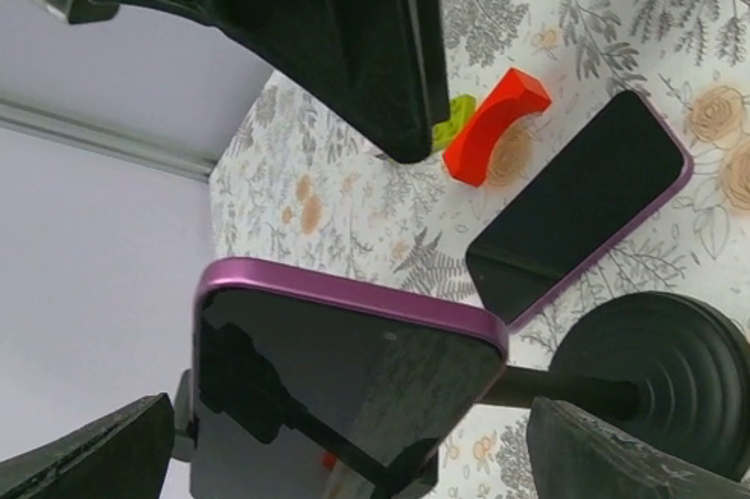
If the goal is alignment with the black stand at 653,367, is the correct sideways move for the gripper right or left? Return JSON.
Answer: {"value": "right"}
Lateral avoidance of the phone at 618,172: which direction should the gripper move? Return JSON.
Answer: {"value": "left"}
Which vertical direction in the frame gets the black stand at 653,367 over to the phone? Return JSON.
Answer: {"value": "up"}
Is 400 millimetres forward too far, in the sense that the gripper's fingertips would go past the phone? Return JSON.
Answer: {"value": true}
